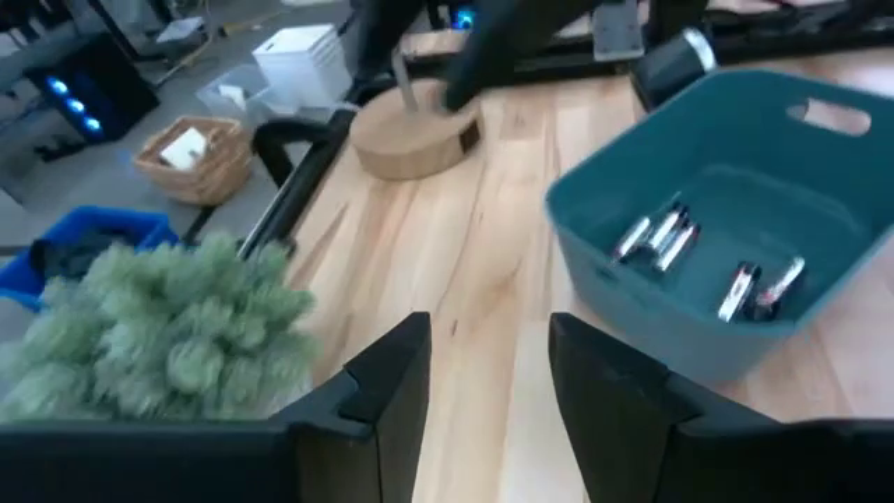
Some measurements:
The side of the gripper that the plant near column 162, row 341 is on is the left.
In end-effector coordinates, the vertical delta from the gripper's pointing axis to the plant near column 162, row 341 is 0.045 meters down.
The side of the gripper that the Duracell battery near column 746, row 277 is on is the right.
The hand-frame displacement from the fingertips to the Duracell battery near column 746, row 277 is 0.174 meters right, 0.053 meters down and 0.164 meters forward.
